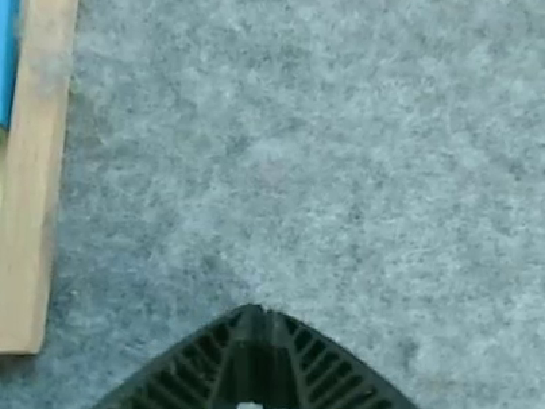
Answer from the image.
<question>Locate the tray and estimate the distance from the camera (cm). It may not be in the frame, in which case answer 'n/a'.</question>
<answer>[46, 154], 14.8 centimetres</answer>
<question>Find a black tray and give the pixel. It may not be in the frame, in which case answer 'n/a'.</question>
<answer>n/a</answer>
